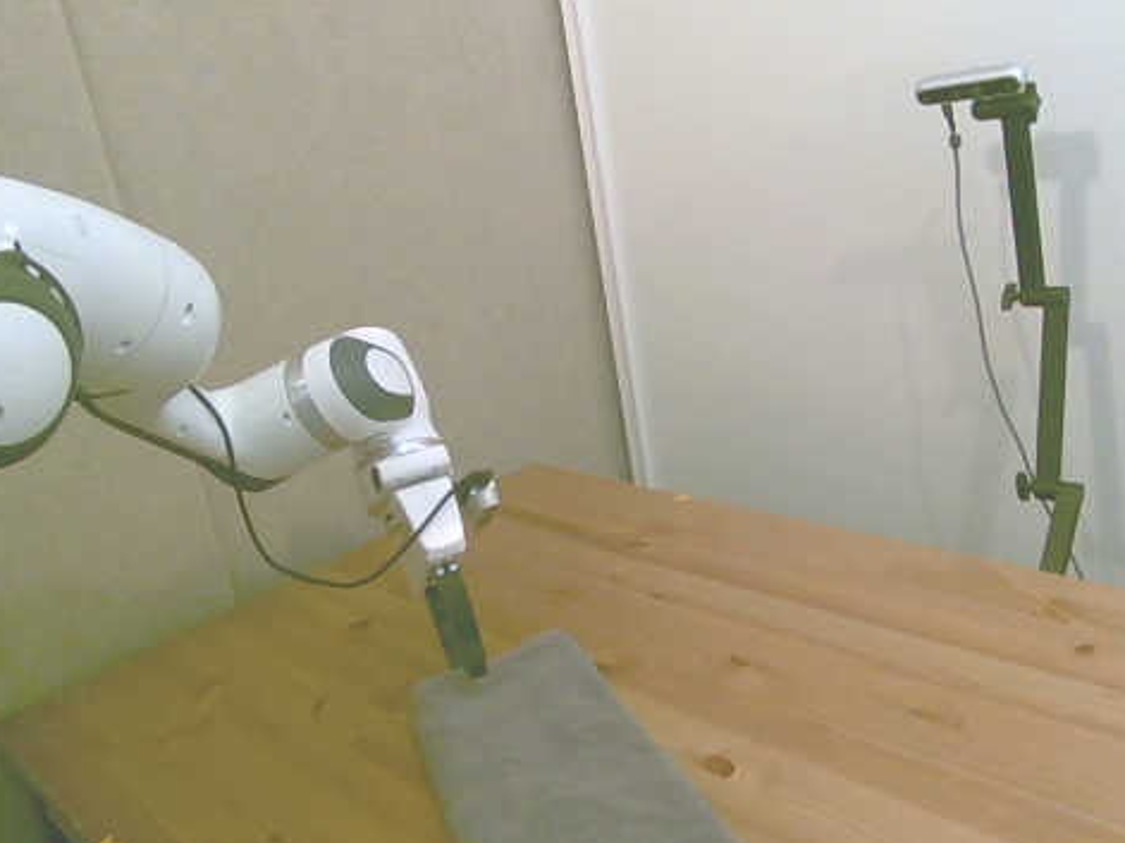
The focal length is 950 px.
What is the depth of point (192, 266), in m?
0.635
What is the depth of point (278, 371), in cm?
82.4
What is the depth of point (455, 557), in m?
0.832
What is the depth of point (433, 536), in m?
0.799
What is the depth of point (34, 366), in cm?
45.6
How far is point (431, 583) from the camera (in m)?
0.927
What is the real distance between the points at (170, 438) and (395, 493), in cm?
18.0
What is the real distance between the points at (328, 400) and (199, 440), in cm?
10.4
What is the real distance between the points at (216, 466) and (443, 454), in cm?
19.0
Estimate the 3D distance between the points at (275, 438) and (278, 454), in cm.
1.7
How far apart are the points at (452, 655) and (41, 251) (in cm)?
52.3
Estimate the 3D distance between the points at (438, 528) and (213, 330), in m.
0.253
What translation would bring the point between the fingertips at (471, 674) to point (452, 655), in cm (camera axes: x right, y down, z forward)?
-2.7, -0.5, 4.0
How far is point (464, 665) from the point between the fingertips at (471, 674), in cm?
4.9
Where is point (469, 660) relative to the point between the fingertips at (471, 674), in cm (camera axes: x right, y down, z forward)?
0.7, -2.6, -4.1
